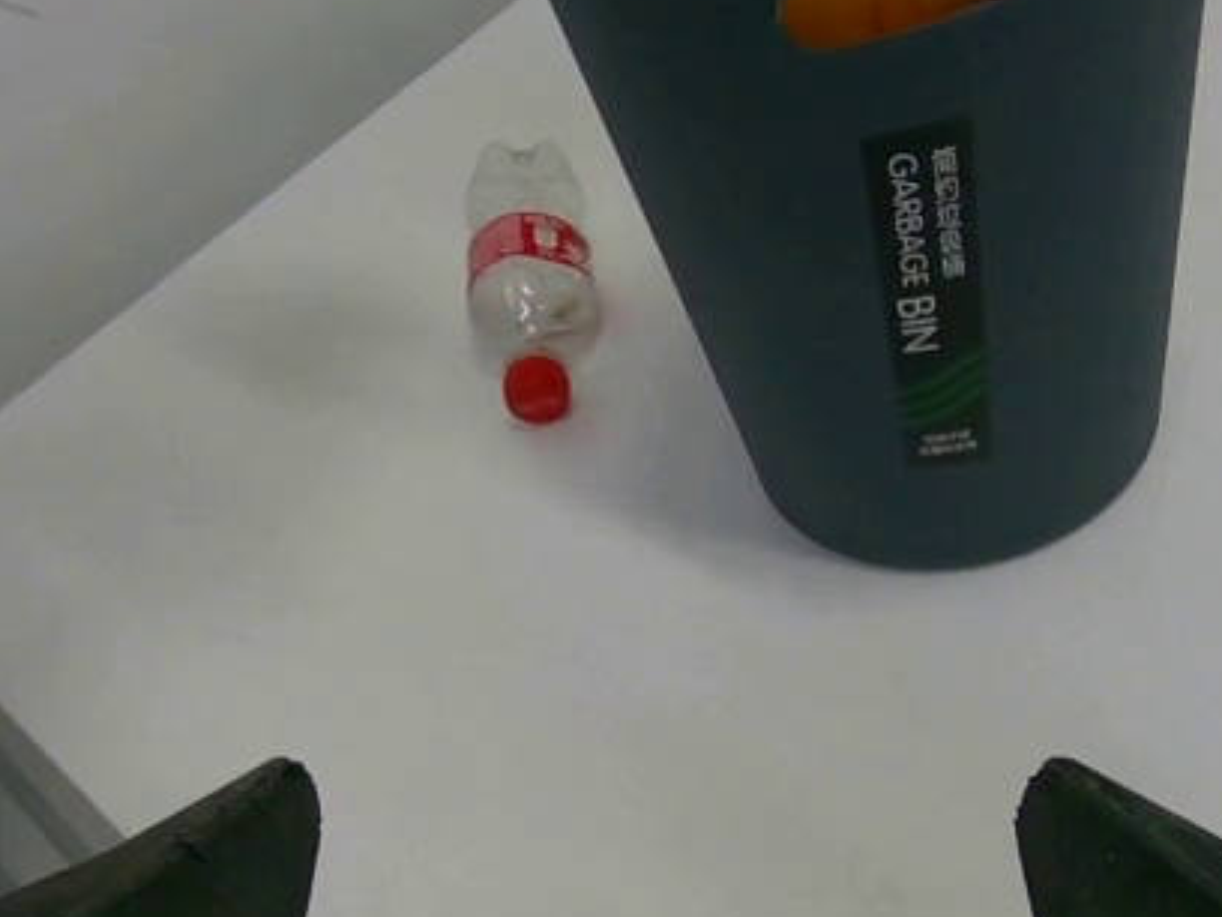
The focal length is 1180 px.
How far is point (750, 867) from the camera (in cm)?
36.7
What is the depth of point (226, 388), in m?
0.612
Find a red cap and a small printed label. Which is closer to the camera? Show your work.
Red cap: at (537, 388), depth: about 50.2 cm
Small printed label: at (917, 172), depth: about 28.5 cm
Comparison: 28.5 < 50.2
Answer: small printed label
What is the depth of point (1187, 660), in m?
0.368
